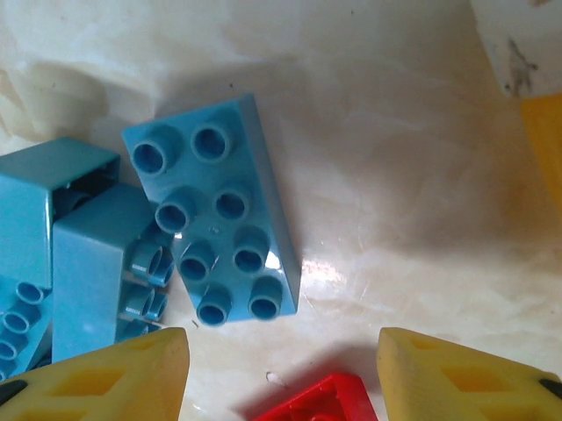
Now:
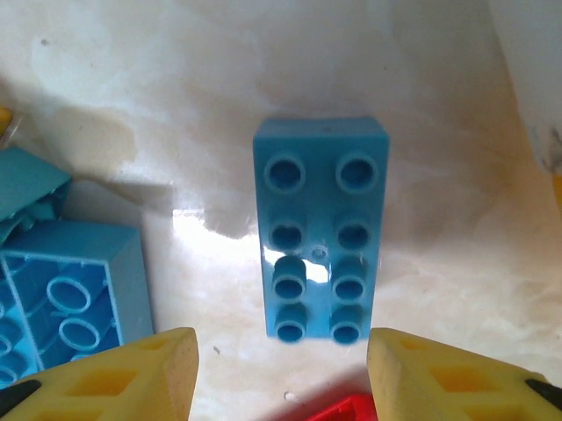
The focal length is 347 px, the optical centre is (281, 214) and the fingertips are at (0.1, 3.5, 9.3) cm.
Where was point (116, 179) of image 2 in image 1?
[92, 137]
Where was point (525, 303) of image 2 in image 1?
[515, 272]
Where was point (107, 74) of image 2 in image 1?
[77, 26]
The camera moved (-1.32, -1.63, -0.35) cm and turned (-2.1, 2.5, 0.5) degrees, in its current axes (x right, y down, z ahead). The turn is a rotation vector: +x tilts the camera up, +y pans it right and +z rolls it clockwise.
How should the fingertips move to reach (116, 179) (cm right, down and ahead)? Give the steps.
Match in image 1: (92, 137)
Lens distortion: small
Without the rotation = (92, 137) rotated by (2.1, -2.5, -0.5) degrees = (69, 123)
Disparity in y = 123 - 179 = -56 px
Pixels from centre = 123 - 214 = -91 px
Depth = (focal length × move down - pixels from centre × move ahead) / disparity = (347 × (-1.63) - (-91) × (-0.35)) / (-56) = (-565.61 - 31.85) / (-56) = -597.46 / (-56) = 10.7 cm
Right of the camera = (x - centre x) × depth / focal length = (116 - 281) × 10.7 / 347 = -5.1 cm
Down from the camera = (y - centre y) × depth / focal length = (179 - 214) × 10.7 / 347 = -1.1 cm
From the fingertips = (right, down, depth) - fingertips = (-5.1, -1.1, 10.7) - (0.1, 3.5, 9.3) = (-5.2, -4.6, 1.4) cm
Would the fingertips close on that exact spot? no
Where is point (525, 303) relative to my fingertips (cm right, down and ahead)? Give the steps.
Match in image 1: (515, 272)
Lens distortion: small
Without the rotation = (515, 272) rotated by (2.1, -2.5, -0.5) degrees = (493, 256)
Disparity in y = 256 - 303 = -47 px
Pixels from centre = 256 - 214 = 42 px
Depth = (focal length × move down - pixels from centre × move ahead) / disparity = (347 × (-1.63) - 42 × (-0.35)) / (-47) = (-565.61 - (-14.7)) / (-47) = -550.91 / (-47) = 11.7 cm
Right of the camera ≈ 8.4 cm
Down from the camera ≈ 3.0 cm
From the fingertips = (right, down, depth) - fingertips = (8.4, 3.0, 11.7) - (0.1, 3.5, 9.3) = (8.3, -0.5, 2.4) cm
Would the fingertips close on that exact spot? no
